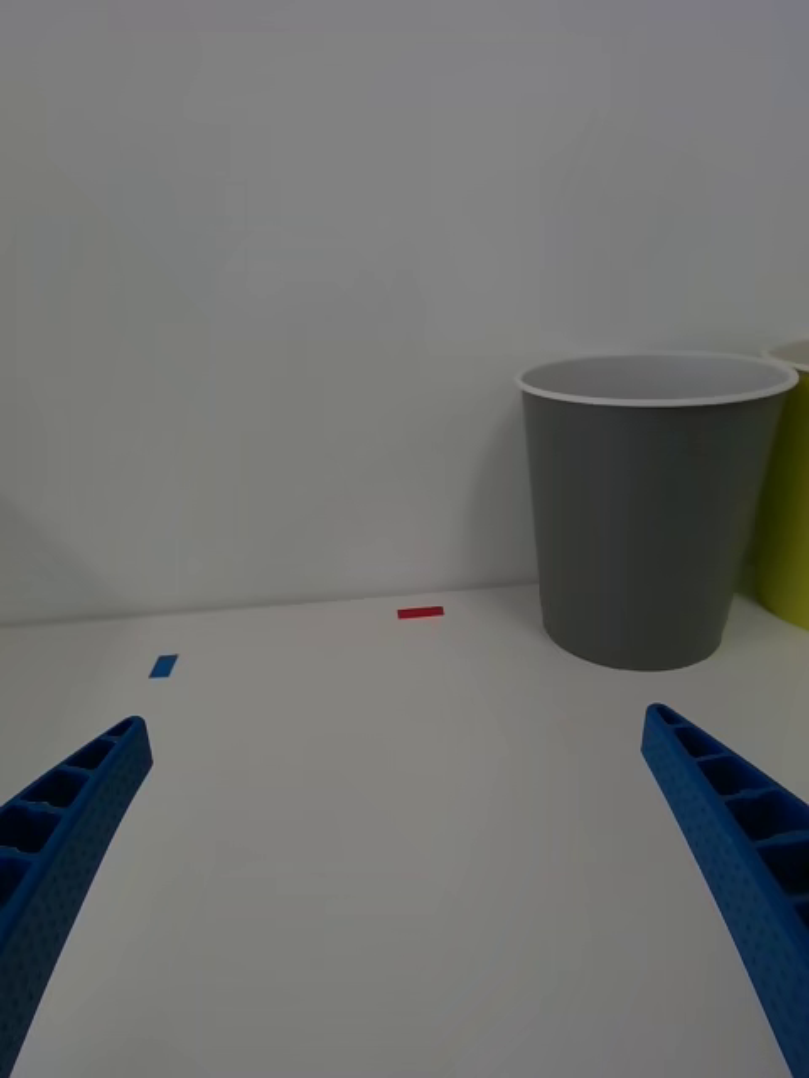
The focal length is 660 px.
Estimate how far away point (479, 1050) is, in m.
0.291
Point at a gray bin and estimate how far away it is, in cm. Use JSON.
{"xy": [644, 502], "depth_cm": 47.6}
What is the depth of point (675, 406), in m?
0.435
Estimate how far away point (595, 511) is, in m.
0.497
